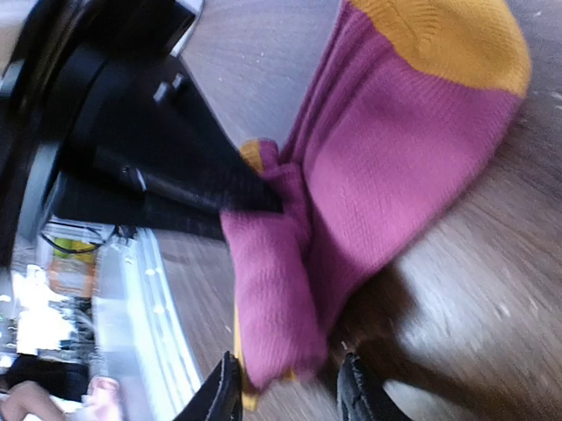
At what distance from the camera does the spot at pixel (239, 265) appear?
9.2 centimeters

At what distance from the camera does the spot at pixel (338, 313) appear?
10.4 centimeters

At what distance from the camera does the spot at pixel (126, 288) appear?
36.6 centimeters

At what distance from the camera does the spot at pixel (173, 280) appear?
23.3 centimeters

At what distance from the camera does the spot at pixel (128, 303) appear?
34.1 centimeters

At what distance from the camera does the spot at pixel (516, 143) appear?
6.6 centimeters

